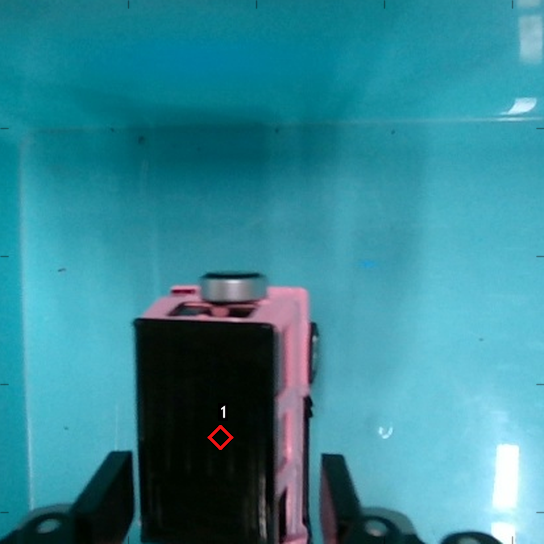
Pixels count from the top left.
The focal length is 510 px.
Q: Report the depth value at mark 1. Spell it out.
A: Thirteen centimetres
